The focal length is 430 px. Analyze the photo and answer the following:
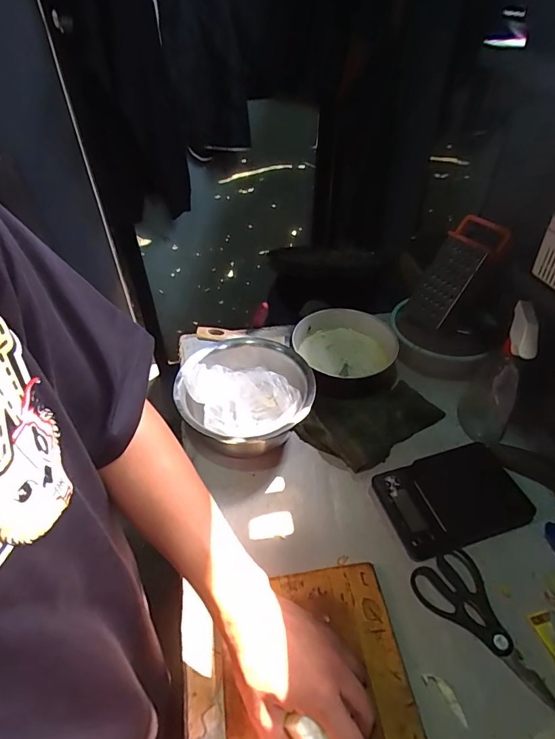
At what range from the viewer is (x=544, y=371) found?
0.61 metres

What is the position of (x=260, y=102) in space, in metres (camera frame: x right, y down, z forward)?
(-0.069, -1.073, 1.704)

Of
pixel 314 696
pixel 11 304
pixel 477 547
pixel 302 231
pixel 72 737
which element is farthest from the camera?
pixel 302 231

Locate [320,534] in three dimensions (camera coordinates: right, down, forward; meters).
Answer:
(0.060, 0.232, 0.602)

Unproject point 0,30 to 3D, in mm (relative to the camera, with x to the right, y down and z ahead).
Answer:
(-836, -1023, 1278)

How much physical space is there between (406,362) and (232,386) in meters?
0.35

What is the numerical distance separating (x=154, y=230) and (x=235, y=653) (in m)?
1.58

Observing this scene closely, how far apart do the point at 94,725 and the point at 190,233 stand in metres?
1.65

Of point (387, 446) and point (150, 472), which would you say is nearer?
point (150, 472)

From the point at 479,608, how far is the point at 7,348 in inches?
22.88

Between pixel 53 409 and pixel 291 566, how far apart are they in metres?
0.40

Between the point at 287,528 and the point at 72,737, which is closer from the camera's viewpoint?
the point at 72,737

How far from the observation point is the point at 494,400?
2.310ft

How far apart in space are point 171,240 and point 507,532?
5.108 ft

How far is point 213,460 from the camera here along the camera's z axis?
2.239 ft

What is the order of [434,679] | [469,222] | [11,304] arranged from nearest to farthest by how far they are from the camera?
[11,304]
[434,679]
[469,222]

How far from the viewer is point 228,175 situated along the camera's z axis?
5.302 ft

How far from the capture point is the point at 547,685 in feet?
1.57

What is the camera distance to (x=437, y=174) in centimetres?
184.9

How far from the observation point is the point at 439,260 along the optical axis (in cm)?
82.7

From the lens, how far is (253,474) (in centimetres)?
67.3

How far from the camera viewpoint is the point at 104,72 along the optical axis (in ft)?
4.12

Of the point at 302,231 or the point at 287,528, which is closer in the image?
the point at 287,528
